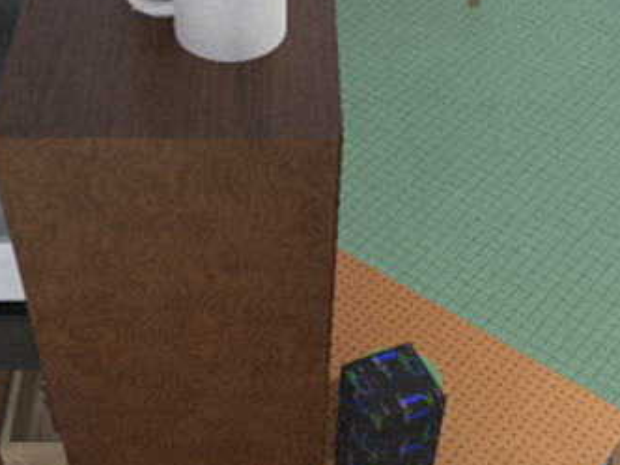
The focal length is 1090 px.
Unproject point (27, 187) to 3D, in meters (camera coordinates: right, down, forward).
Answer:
(-0.198, -0.031, 0.771)

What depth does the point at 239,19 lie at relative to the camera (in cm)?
78.3

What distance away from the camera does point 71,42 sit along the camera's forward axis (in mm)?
819

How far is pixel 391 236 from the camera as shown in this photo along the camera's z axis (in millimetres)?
2269

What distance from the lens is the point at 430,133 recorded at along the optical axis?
2.508m

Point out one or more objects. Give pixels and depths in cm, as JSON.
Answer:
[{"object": "box", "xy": [387, 436], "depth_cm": 95.1}]

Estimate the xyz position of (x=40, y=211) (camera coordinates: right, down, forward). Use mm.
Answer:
(-193, -14, 788)

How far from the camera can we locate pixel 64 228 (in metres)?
0.800

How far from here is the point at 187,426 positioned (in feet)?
3.208

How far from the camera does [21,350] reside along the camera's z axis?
930 mm

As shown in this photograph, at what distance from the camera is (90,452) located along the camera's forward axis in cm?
100.3
